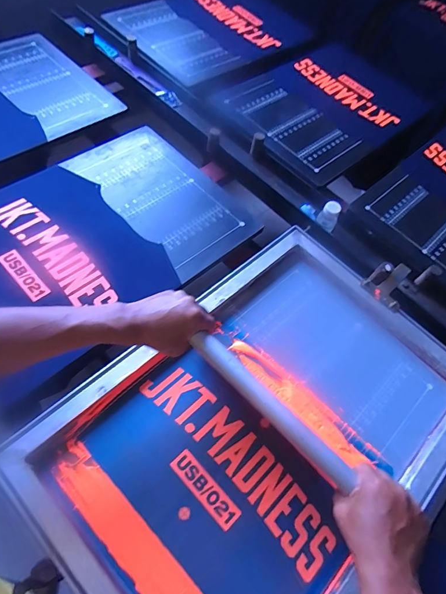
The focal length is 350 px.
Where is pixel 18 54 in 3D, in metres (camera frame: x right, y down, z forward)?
(-0.507, -0.596, 0.897)

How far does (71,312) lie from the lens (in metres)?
0.400

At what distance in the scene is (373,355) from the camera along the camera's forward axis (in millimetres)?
632

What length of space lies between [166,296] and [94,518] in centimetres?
31.0

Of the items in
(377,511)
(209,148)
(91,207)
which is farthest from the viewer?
(209,148)

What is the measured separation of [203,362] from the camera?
1.866ft

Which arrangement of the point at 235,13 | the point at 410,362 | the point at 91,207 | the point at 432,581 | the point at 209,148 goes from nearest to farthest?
the point at 432,581 → the point at 410,362 → the point at 91,207 → the point at 209,148 → the point at 235,13

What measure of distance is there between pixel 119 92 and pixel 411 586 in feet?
4.019

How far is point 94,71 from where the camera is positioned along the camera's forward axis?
963mm

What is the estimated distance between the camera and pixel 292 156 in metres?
0.868

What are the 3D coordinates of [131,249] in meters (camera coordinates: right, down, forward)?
(-0.180, -0.092, 0.691)

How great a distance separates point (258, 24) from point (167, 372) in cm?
118.4

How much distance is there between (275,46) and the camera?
1.157 meters

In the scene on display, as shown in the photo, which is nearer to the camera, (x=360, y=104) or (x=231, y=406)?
(x=231, y=406)

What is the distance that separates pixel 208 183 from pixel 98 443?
1.941 ft

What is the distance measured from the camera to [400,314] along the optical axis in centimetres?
65.9

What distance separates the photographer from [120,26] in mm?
1036

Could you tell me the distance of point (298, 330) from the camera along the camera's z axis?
64.5 cm

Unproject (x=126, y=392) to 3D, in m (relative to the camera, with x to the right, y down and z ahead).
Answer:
(-0.151, 0.150, 0.531)

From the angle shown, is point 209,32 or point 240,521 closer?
point 240,521

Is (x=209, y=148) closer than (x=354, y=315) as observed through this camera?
No

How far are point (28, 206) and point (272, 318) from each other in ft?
1.698

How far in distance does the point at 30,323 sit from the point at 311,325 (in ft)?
1.536
